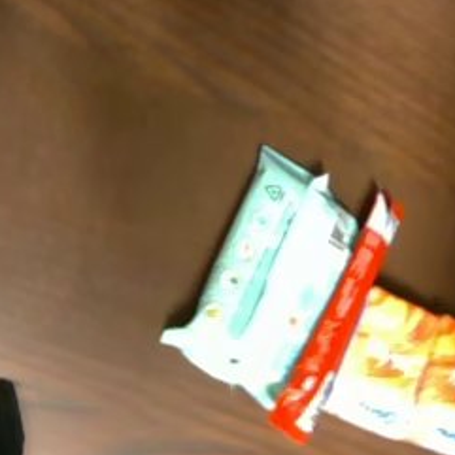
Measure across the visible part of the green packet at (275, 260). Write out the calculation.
Real size ≈ 12.9 cm
Opposite edges: (213, 377), (321, 175)
Size in the image = √((321 - 213)² + (377 - 175)²) = 229 px
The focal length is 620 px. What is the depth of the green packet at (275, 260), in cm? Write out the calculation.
Depth = focal length × real size / size in the image = 620 × 12.9 / 229 = 34.9 cm
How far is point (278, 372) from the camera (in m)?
0.328
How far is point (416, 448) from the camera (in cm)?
37.7
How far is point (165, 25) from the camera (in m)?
0.354
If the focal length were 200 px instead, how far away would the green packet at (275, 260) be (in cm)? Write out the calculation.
Depth = focal length × real size / size in the image = 200 × 12.9 / 229 = 11.3 cm
